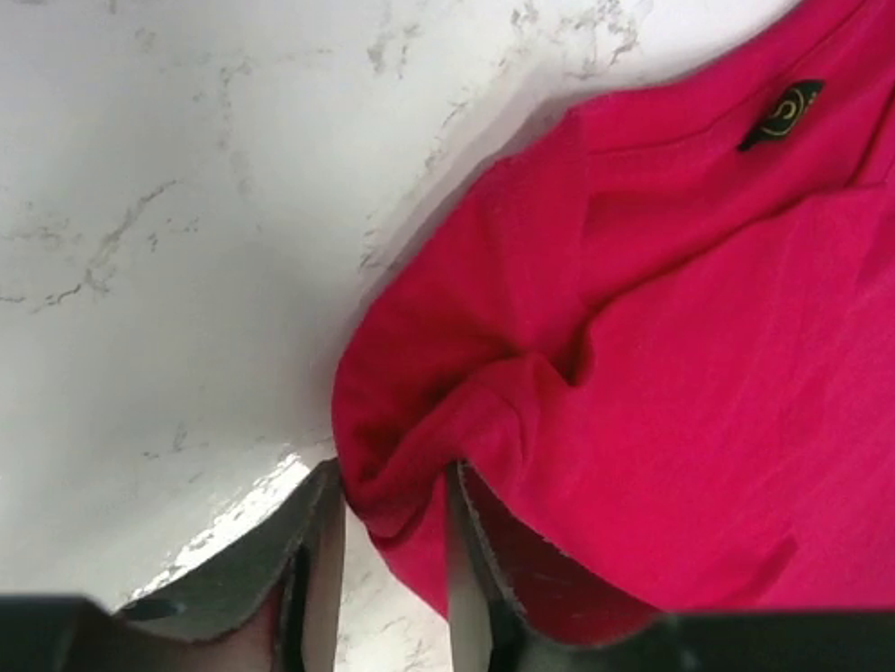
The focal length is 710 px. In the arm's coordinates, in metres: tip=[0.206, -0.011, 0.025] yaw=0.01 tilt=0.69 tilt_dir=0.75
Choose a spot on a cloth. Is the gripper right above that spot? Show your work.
Cloth: at (683, 339)
Where the gripper would land: (381, 468)
Offset right in the picture: about 0.107 m
Offset up in the picture: about 0.005 m
Picture right, in the arm's axes = (cos(yaw), sin(yaw)) = (cos(0.01), sin(0.01)) = (1.000, 0.010)
Picture up, in the arm's axes = (-sin(yaw), cos(yaw)) = (-0.010, 1.000)
Move = offset right * picture right + offset up * picture up = 0.107 * (1.000, 0.010) + 0.005 * (-0.010, 1.000) = (0.107, 0.006) m
Goal = tip + move = (0.206, -0.011) + (0.107, 0.006) = (0.313, -0.005) m
Distance to move = sqrt(0.107^2 + 0.006^2) = 0.107 m
Lined up (within 0.02 m)? 0.107 >= 0.02, so no
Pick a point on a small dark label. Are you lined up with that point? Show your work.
Small dark label: at (804, 92)
Where the gripper would land: (381, 468)
Offset right in the picture: about 0.125 m
Offset up in the picture: about 0.073 m
Picture right, in the arm's axes = (cos(yaw), sin(yaw)) = (cos(0.01), sin(0.01)) = (1.000, 0.010)
Picture up, in the arm's axes = (-sin(yaw), cos(yaw)) = (-0.010, 1.000)
Move = offset right * picture right + offset up * picture up = 0.125 * (1.000, 0.010) + 0.073 * (-0.010, 1.000) = (0.124, 0.074) m
Goal = tip + move = (0.206, -0.011) + (0.124, 0.074) = (0.330, 0.063) m
Distance to move = sqrt(0.124^2 + 0.074^2) = 0.144 m
Lined up (within 0.02 m)? 0.144 >= 0.02, so no
